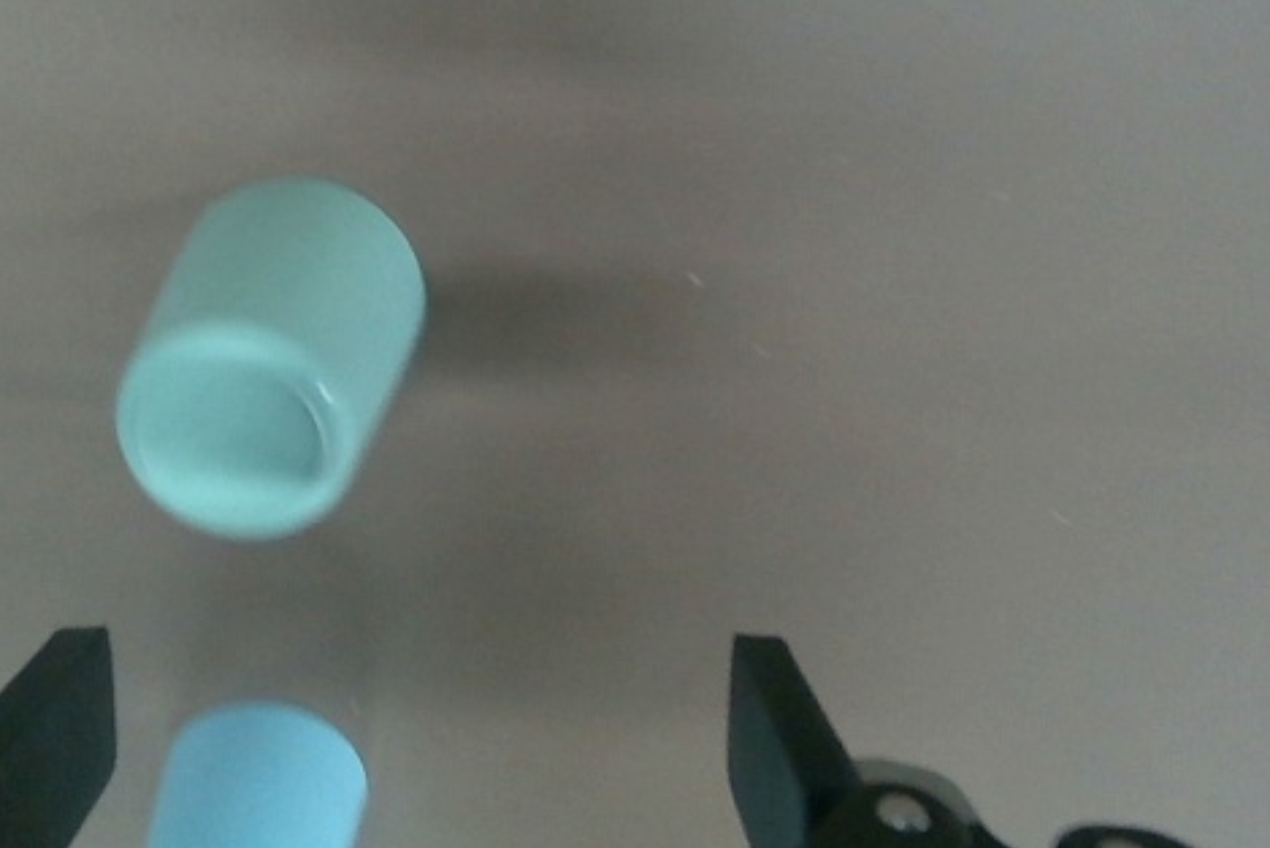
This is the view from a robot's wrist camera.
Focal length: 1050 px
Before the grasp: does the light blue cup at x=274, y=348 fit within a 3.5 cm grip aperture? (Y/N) N.
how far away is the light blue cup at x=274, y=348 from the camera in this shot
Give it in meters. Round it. 0.24
